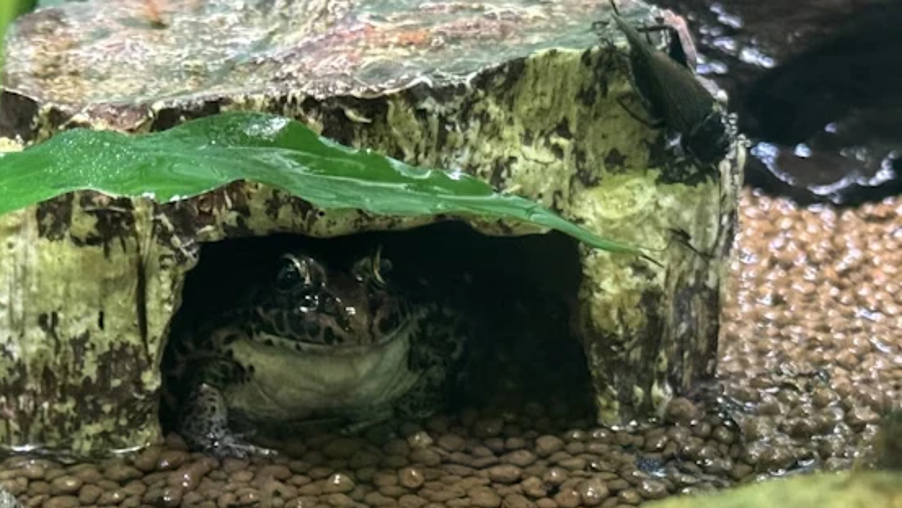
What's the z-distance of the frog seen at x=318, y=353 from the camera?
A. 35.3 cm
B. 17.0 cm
A. 35.3 cm
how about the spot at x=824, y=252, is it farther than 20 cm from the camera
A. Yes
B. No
A. Yes
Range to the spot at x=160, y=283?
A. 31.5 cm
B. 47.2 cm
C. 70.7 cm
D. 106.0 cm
A. 31.5 cm
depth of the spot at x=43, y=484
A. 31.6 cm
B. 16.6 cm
A. 31.6 cm
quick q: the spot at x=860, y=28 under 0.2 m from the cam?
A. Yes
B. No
B. No
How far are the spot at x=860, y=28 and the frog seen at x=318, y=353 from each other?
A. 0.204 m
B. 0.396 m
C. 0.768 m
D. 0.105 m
A. 0.204 m
